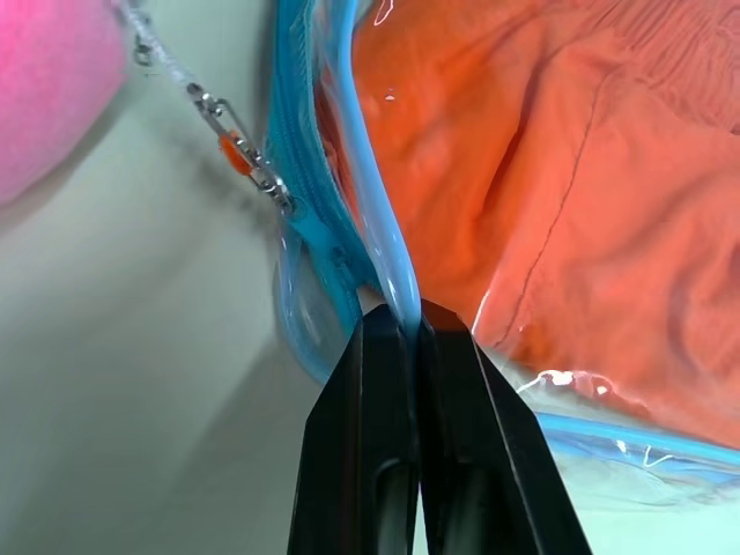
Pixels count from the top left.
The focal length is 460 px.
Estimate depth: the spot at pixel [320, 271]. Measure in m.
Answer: 0.100 meters
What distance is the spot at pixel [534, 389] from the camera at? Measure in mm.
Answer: 115 millimeters
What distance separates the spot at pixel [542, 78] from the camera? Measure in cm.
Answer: 13.2 centimeters
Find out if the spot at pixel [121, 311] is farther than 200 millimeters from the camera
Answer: no
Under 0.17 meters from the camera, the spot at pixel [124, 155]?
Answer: yes
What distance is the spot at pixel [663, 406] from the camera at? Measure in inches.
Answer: 5.0 inches
